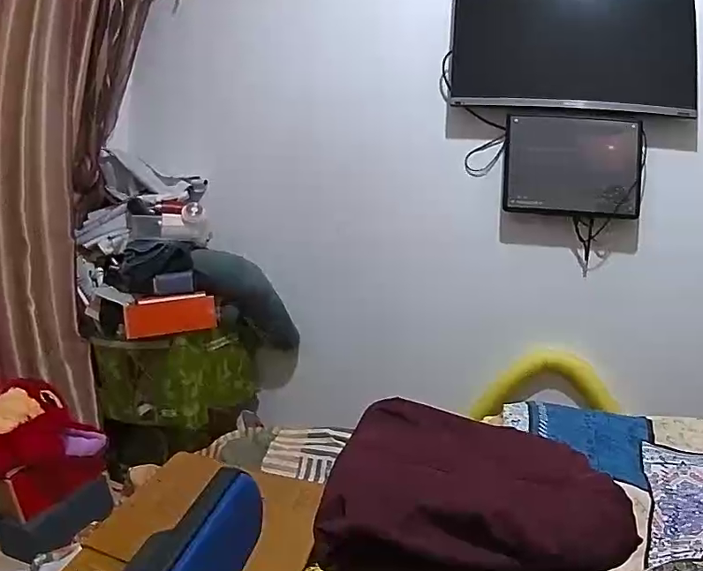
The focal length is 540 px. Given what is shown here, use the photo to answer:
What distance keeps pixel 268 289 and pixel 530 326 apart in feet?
2.537

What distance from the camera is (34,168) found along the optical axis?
1.405 metres

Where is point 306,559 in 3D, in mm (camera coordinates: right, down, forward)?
(-79, 376, 695)

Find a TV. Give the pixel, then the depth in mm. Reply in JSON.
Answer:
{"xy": [575, 48], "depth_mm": 1292}

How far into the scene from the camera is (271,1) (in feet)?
5.474

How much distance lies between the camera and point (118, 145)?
1.866 m

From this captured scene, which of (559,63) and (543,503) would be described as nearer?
(543,503)

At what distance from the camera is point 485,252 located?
1.517 m

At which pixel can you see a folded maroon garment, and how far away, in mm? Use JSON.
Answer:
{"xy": [478, 499], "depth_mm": 404}

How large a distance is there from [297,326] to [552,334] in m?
0.793

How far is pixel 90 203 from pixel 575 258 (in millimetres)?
1586

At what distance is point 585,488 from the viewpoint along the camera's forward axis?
421mm

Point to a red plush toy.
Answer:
[17,429]

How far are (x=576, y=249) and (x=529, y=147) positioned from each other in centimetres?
31.6

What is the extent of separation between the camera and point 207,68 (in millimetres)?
1776

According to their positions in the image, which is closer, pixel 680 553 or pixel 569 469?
pixel 569 469

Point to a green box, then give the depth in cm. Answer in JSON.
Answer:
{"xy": [177, 380], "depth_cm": 142.8}

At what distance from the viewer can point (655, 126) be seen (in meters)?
1.303

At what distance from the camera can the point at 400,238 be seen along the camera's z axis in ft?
5.242

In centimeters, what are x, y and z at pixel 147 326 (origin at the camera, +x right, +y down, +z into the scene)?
(-54.0, 9.5, 135.7)

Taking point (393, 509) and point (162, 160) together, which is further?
point (162, 160)
